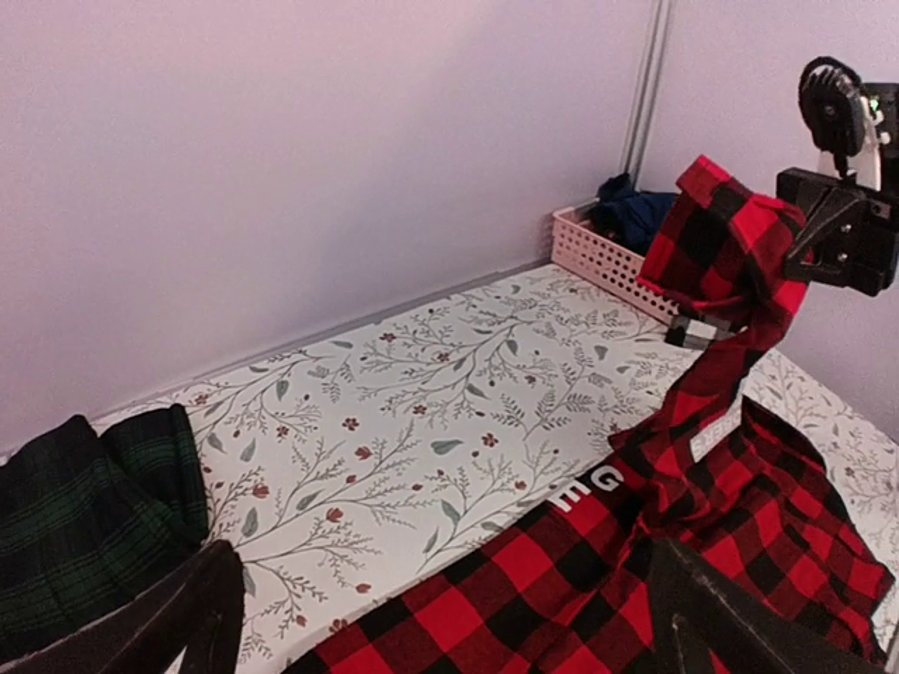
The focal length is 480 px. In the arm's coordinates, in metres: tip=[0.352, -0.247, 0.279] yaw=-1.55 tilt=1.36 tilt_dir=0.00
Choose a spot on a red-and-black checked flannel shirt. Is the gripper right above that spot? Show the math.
Red-and-black checked flannel shirt: at (548, 597)
Going straight down, the gripper lands: below the picture
Offset right in the picture: about 0.108 m
Offset up in the picture: about 0.095 m
Picture right, in the arm's axes = (cos(yaw), sin(yaw)) = (cos(-1.55), sin(-1.55)) = (0.021, -1.000)
Picture up, in the arm's axes = (-sin(yaw), cos(yaw)) = (1.000, 0.021)
Move = offset right * picture right + offset up * picture up = 0.108 * (0.021, -1.000) + 0.095 * (1.000, 0.021) = (0.097, -0.106) m
Goal = tip + move = (0.352, -0.247) + (0.097, -0.106) = (0.449, -0.353) m
Distance to move = sqrt(0.097^2 + (-0.106)^2) = 0.144 m
Lined up (within 0.02 m)? 0.144 >= 0.02, so no
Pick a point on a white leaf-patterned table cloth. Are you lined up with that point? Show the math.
White leaf-patterned table cloth: at (370, 452)
Going straight down, the gripper lands: below the picture
Offset right in the picture: about -0.047 m
Offset up in the picture: about 0.243 m
Picture right, in the arm's axes = (cos(yaw), sin(yaw)) = (cos(-1.55), sin(-1.55)) = (0.021, -1.000)
Picture up, in the arm's axes = (-sin(yaw), cos(yaw)) = (1.000, 0.021)
Move = offset right * picture right + offset up * picture up = -0.047 * (0.021, -1.000) + 0.243 * (1.000, 0.021) = (0.242, 0.052) m
Goal = tip + move = (0.352, -0.247) + (0.242, 0.052) = (0.594, -0.195) m
Distance to move = sqrt(0.242^2 + 0.052^2) = 0.248 m
Lined up (within 0.02 m)? 0.248 >= 0.02, so no
